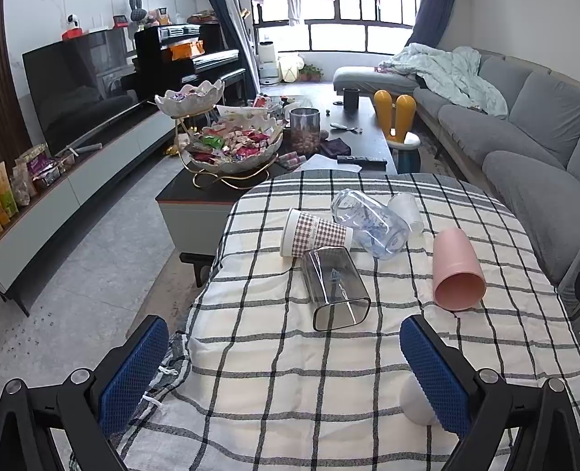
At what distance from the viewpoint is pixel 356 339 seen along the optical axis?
12.07 inches

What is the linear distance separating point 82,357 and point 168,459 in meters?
0.928

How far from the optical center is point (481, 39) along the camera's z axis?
194.4cm

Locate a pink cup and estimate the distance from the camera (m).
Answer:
(456, 270), 0.288 m

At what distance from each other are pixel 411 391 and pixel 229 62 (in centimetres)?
328.1

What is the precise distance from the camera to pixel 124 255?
46.19 inches

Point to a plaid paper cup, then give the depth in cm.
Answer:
[315, 232], 37.1 cm

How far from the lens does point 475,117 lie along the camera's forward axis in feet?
4.067

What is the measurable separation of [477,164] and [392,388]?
1.226m

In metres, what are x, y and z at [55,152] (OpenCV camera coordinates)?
(-1.383, -0.499, 1.167)

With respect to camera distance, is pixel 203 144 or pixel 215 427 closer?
pixel 215 427

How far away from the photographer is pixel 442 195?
0.520m

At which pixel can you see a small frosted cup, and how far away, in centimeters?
(408, 211), 42.3 centimeters

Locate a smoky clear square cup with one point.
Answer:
(335,293)

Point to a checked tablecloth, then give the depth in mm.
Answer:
(287, 384), 268 mm

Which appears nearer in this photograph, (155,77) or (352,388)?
(352,388)

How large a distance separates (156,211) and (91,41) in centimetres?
138.8

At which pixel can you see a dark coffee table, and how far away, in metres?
[242, 175], 0.717 metres

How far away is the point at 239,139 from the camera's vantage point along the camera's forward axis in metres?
0.761

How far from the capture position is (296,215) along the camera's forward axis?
380 mm

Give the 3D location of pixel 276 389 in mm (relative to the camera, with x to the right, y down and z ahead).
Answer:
(-14, 163, 265)

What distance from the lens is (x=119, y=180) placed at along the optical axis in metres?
1.548

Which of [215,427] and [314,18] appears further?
[314,18]
